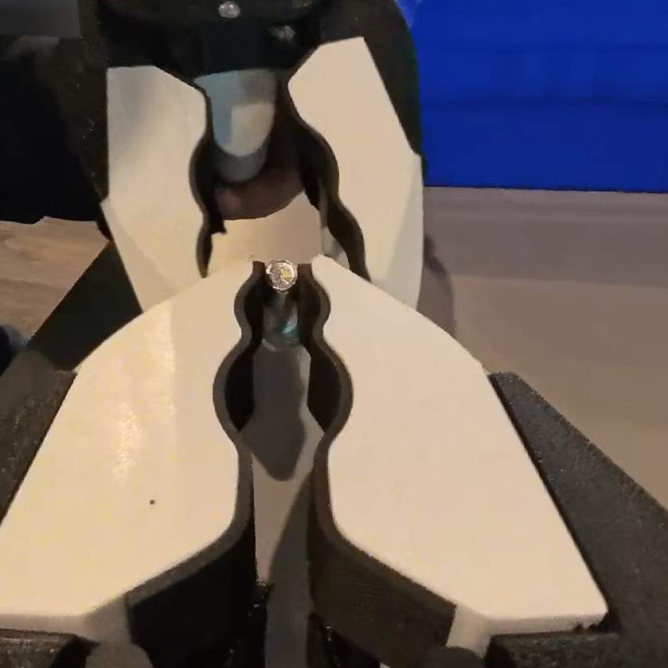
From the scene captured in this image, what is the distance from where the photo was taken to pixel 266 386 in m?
0.24

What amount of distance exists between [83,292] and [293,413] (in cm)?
12.3

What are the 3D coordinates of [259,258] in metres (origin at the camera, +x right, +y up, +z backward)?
(-0.038, 0.037, -0.307)

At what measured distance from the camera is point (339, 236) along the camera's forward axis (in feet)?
0.57

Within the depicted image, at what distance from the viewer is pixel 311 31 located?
188mm

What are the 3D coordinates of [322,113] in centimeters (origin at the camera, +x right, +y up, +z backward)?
(-0.4, 6.0, -17.3)

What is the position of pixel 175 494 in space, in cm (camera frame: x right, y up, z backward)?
(-1.9, -1.9, -7.4)

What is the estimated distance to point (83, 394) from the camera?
0.09 m

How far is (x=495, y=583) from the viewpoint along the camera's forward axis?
2.65 inches

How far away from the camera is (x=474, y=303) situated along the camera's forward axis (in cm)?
28.0

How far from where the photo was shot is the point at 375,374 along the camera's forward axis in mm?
94

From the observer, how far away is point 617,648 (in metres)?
0.06

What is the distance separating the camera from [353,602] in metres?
0.07
